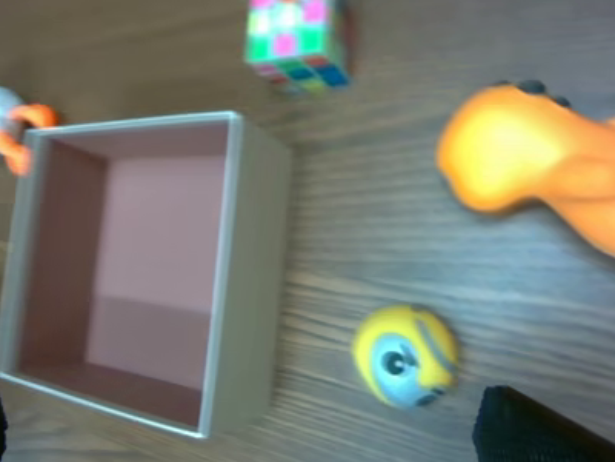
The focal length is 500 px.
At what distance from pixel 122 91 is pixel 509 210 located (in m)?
0.35

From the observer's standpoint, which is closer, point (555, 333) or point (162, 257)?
point (555, 333)

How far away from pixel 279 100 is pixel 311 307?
16.0cm

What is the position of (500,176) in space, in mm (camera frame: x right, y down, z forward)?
(97, -28, 272)

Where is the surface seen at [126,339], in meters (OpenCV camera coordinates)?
(-0.155, 0.094, 0.412)

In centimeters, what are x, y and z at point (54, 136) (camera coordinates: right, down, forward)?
(-19.8, -7.4, 36.6)

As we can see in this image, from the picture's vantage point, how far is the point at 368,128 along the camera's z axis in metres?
0.36

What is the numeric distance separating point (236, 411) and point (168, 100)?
0.27m

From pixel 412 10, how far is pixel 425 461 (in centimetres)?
29.7

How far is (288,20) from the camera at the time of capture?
330 mm

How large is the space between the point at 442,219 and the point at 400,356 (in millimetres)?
100

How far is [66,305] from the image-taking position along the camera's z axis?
40.1 centimetres

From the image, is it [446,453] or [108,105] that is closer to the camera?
[446,453]

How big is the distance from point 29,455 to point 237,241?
13.05 inches

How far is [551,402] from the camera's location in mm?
298

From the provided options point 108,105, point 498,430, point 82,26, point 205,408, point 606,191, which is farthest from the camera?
point 82,26

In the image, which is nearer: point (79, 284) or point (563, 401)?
point (563, 401)

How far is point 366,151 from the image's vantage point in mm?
358

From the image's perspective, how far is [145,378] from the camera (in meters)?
0.40

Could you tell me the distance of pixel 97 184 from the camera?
16.86 inches

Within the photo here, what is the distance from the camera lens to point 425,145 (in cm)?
34.4

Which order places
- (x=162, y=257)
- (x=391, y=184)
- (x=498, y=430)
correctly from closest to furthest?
(x=498, y=430) < (x=391, y=184) < (x=162, y=257)

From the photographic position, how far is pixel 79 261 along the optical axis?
1.352ft
